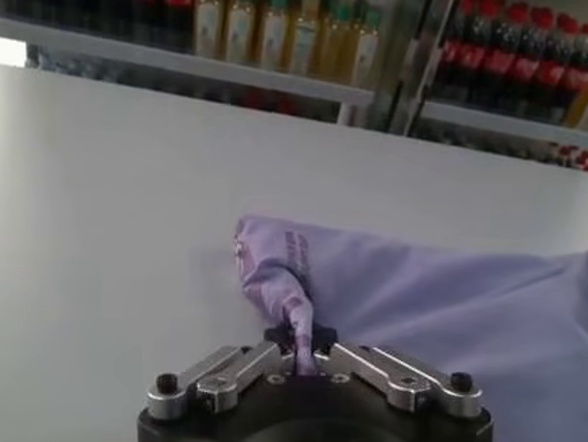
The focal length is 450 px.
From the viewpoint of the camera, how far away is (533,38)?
41.91 inches

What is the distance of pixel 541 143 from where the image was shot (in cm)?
145.0

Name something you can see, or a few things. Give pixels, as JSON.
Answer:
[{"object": "cloth", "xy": [487, 324]}]

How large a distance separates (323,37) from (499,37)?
1.359ft

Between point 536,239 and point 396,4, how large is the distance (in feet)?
2.539

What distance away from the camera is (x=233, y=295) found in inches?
10.14

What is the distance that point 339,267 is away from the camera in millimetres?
265

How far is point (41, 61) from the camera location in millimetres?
1171

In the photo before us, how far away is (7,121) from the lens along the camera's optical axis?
1.201 feet

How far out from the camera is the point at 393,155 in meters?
0.501

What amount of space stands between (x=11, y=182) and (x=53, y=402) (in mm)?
184

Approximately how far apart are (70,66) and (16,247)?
41.95 inches

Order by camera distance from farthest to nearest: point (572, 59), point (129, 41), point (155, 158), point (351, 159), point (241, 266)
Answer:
point (572, 59) → point (129, 41) → point (351, 159) → point (155, 158) → point (241, 266)

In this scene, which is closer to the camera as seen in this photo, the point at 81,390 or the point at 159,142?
the point at 81,390

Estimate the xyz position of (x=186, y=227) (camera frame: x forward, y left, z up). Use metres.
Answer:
(0.303, 0.075, -0.004)

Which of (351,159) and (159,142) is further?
(351,159)

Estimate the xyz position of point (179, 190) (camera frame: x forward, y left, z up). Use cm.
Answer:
(34.1, 8.9, 2.3)

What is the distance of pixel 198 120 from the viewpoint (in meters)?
0.462
